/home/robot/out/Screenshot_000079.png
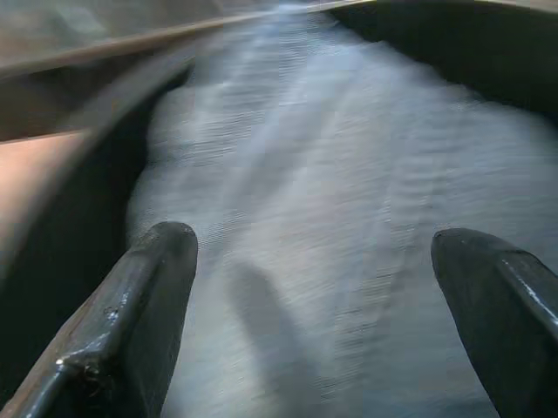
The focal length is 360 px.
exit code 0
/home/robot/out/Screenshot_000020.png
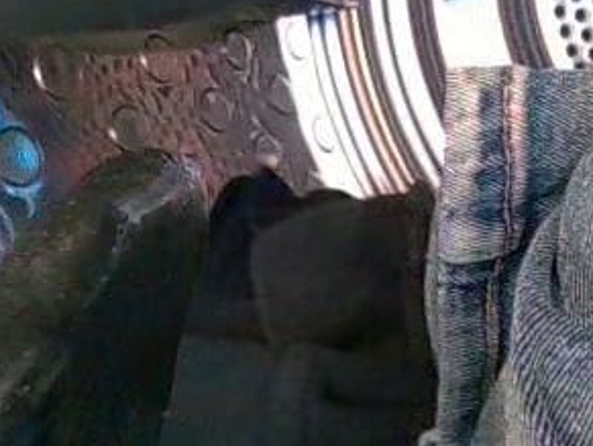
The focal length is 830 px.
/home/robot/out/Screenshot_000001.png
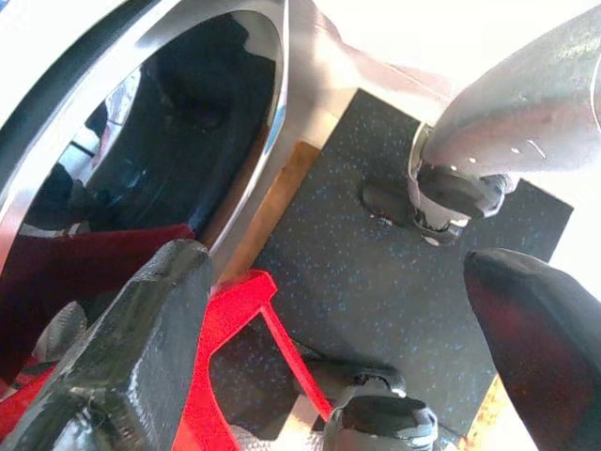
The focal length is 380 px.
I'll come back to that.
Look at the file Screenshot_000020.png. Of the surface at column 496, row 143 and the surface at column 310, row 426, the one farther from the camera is the surface at column 310, row 426.
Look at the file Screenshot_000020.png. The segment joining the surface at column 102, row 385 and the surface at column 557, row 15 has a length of 49.8 cm.
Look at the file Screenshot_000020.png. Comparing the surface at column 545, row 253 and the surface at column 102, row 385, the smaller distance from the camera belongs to the surface at column 102, row 385.
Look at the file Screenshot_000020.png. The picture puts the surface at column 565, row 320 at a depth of 10.9 cm.
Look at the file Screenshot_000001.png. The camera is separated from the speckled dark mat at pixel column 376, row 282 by 68.7 cm.
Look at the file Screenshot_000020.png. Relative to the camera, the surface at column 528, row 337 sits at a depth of 11.2 cm.
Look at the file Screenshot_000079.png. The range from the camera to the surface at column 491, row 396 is 7.6 cm.
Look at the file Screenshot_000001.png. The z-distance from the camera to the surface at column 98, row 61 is 21.0 cm.
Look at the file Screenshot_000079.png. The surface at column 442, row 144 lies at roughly 16.4 cm from the camera.
